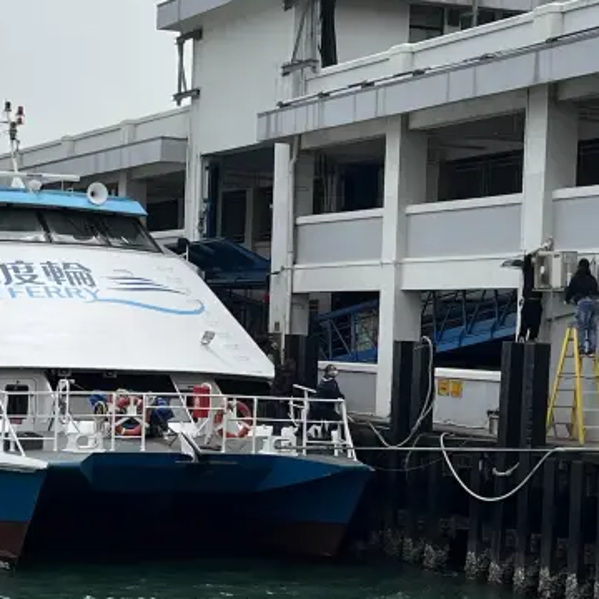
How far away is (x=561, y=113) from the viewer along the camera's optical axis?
20.2m

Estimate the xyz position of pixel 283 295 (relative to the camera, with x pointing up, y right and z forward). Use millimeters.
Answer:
(68, -261, 25837)

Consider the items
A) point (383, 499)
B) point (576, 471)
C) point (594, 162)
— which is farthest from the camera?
point (594, 162)

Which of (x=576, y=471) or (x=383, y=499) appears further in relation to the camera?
(x=383, y=499)

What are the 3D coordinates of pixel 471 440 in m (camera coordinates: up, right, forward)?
(-1.71, 2.09, 19.08)

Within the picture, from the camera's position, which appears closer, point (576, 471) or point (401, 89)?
point (576, 471)

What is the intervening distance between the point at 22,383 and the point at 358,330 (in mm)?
8349

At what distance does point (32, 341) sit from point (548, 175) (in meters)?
6.81

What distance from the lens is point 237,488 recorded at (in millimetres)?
18118

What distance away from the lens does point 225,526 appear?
1925cm

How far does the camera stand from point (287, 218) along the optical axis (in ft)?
84.7

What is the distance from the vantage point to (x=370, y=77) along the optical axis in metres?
24.2

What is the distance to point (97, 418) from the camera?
57.6ft

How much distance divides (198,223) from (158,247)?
26.1ft

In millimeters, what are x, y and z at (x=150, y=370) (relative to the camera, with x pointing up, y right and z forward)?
(-868, -1829, 19173)

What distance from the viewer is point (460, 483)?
707 inches

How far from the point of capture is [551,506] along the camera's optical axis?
16.9 meters

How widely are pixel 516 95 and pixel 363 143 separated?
18.7ft

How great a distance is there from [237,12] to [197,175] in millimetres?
3296

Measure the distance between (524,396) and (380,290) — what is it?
5673 millimetres

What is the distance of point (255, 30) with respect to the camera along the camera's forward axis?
28895mm

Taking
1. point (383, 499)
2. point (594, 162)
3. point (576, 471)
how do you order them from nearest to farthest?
1. point (576, 471)
2. point (383, 499)
3. point (594, 162)

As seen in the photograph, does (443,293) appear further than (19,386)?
Yes
